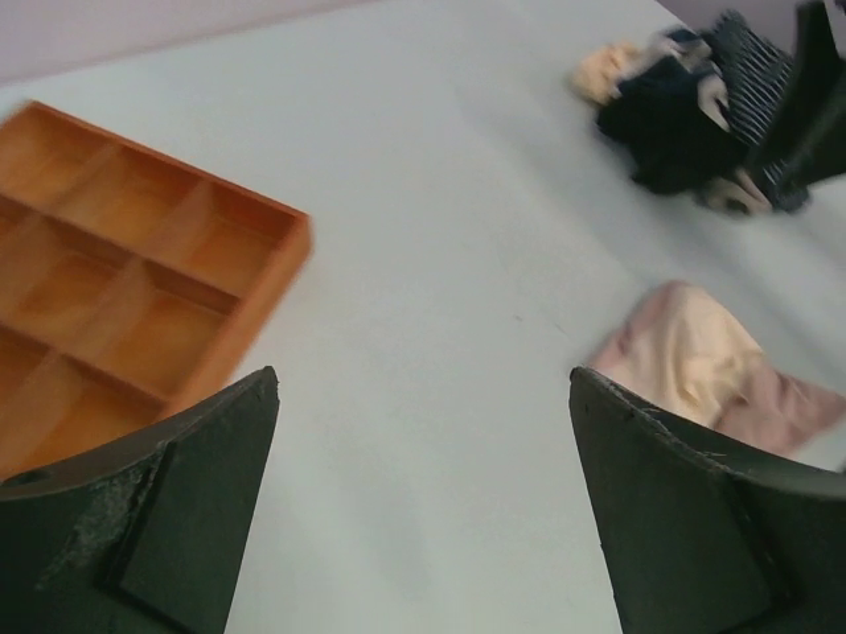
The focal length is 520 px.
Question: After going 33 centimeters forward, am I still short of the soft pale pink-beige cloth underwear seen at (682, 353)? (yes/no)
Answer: no

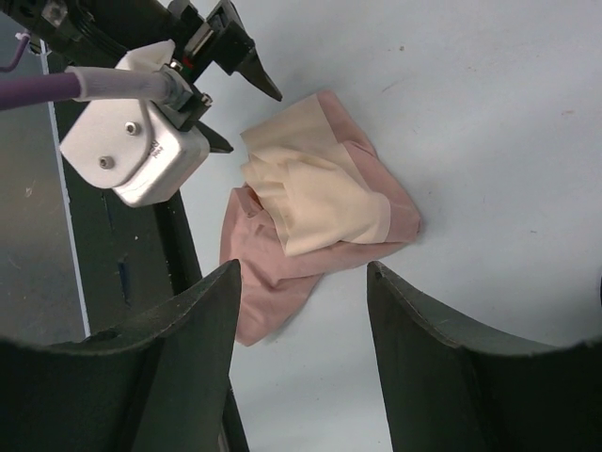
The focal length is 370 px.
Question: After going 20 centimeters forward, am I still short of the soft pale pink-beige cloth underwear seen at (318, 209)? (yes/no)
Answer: no

